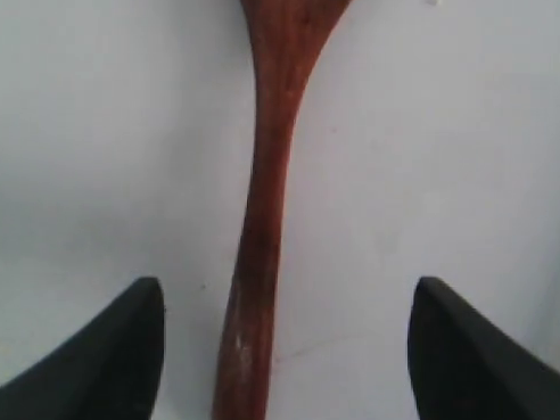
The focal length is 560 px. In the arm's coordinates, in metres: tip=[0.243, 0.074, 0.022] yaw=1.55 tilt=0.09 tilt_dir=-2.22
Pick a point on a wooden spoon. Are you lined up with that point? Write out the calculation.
Wooden spoon: pixel (271, 188)
Spot straight below the gripper: (296, 258)
Gap right in the image ≈ -0.005 m
Gap up in the image ≈ 0.023 m
Image right, in the arm's axes = (cos(yaw), sin(yaw)) = (cos(1.55), sin(1.55)) = (0.021, 1.000)
Image up, in the arm's axes = (-sin(yaw), cos(yaw)) = (-1.000, 0.021)
Move = gap right × image right + gap up × image up = -0.005 × (0.021, 1.000) + 0.023 × (-1.000, 0.021) = (-0.023, -0.005) m
New position = tip + move = (0.243, 0.074) + (-0.023, -0.005) = (0.220, 0.069) m
Length of the move = √((-0.023)² + (-0.005)²) = 0.024 m
Lined up (within 0.02 m)? 0.024 ≥ 0.02, so no
